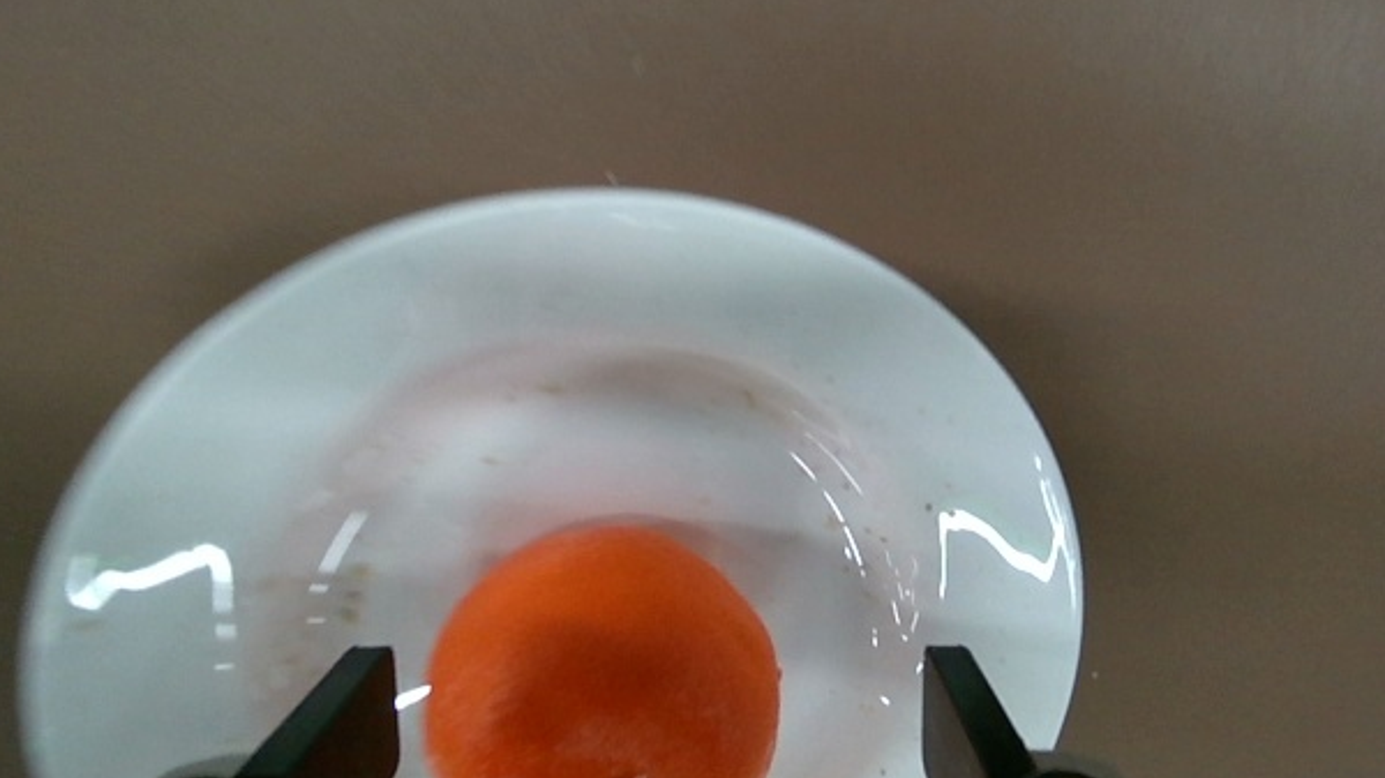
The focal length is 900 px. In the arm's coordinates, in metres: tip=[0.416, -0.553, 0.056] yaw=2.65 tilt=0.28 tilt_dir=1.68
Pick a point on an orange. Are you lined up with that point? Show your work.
Orange: pixel (603, 693)
Going straight down, the gripper lands at: (655, 626)
Gap right in the image: about -0.011 m
Gap up in the image: about -0.006 m
Image right, in the arm's axes = (cos(yaw), sin(yaw)) = (cos(2.65), sin(2.65)) = (-0.882, 0.472)
Image up, in the arm's axes = (-sin(yaw), cos(yaw)) = (-0.472, -0.882)
Move = gap right * image right + gap up * image up = -0.011 * (-0.882, 0.472) + (-0.006) * (-0.472, -0.882) = (0.013, 0.000) m
Goal = tip + move = (0.416, -0.553) + (0.013, 0.000) = (0.429, -0.553) m
Distance to move = sqrt(0.013^2 + 0.000^2) = 0.013 m
Lined up (within 0.02 m)? 0.013 < 0.02, so yes
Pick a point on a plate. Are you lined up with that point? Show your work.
Plate: pixel (229, 435)
Going straight down, the gripper lands at: (655, 626)
Gap right in the image: about -0.084 m
Gap up in the image: about 0.034 m
Image right, in the arm's axes = (cos(yaw), sin(yaw)) = (cos(2.65), sin(2.65)) = (-0.882, 0.472)
Image up, in the arm's axes = (-sin(yaw), cos(yaw)) = (-0.472, -0.882)
Move = gap right * image right + gap up * image up = -0.084 * (-0.882, 0.472) + 0.034 * (-0.472, -0.882) = (0.058, -0.070) m
Goal = tip + move = (0.416, -0.553) + (0.058, -0.070) = (0.474, -0.623) m
Distance to move = sqrt(0.058^2 + (-0.070)^2) = 0.091 m
Lined up (within 0.02 m)? 0.091 >= 0.02, so no
